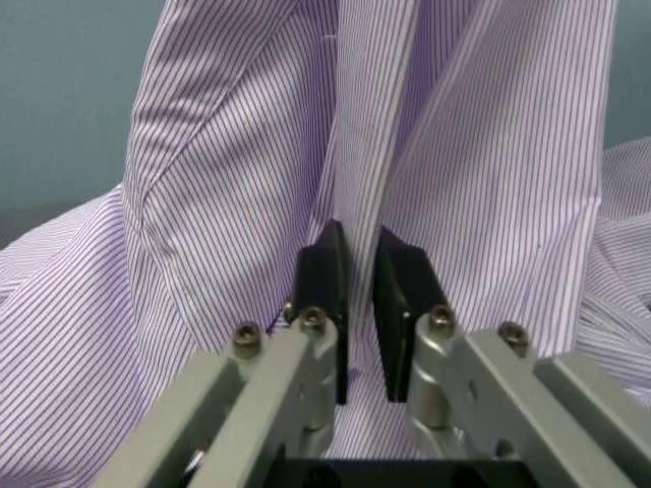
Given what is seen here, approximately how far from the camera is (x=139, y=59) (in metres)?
0.476

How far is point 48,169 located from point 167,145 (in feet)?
1.533

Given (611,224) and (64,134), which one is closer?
(611,224)

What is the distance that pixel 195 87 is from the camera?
13.6cm

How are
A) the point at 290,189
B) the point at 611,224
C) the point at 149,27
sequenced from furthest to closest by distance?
the point at 149,27
the point at 611,224
the point at 290,189

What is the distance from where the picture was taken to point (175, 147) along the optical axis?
0.139 m

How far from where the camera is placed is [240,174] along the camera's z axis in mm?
148

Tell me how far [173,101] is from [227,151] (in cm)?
2.6

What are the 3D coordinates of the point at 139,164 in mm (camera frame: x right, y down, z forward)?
(-77, -25, 140)

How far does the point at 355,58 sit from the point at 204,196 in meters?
0.077

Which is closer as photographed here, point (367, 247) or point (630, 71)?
point (367, 247)

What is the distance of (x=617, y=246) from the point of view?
23.0 centimetres

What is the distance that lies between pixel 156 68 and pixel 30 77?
0.456 m

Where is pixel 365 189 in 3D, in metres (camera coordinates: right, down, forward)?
(0.016, -0.015, 0.120)

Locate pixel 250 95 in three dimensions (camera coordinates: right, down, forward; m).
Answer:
(-0.030, -0.048, 0.143)

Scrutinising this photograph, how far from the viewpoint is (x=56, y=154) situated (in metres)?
0.470

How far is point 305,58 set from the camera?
148mm

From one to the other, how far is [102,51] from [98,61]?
0.039ft

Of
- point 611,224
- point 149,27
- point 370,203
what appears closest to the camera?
point 370,203

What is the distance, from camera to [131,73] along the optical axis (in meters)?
0.478

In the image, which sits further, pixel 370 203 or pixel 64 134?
pixel 64 134

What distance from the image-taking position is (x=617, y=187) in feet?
0.866

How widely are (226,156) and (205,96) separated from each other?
0.065 feet
